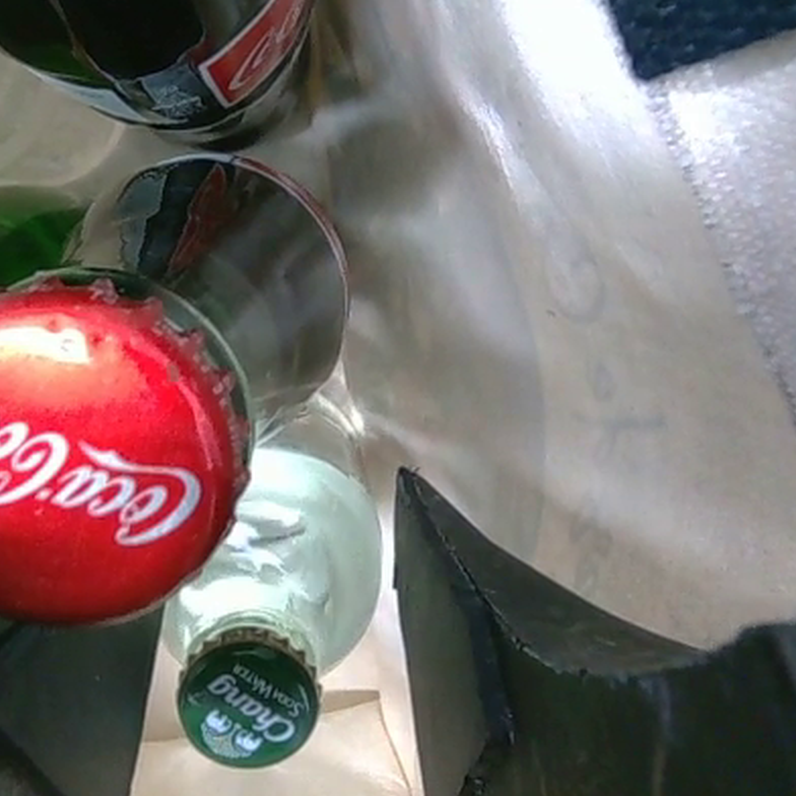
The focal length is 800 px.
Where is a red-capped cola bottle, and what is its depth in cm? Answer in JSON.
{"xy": [78, 419], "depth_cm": 5.7}
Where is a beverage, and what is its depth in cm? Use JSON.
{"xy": [167, 21], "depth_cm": 11.1}
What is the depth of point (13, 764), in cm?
7.4
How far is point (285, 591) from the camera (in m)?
0.17
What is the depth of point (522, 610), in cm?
8.3
